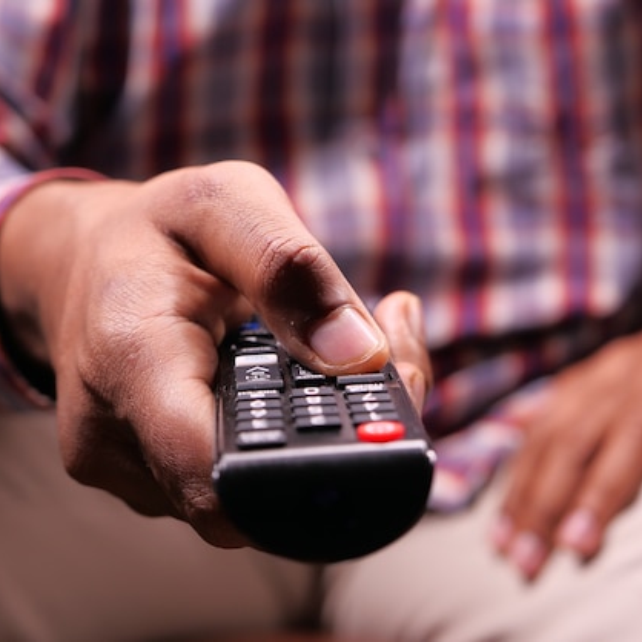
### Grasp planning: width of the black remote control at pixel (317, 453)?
The black remote control at pixel (317, 453): about 4.7 centimetres.

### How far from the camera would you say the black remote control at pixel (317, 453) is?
It's 35.7 centimetres away.

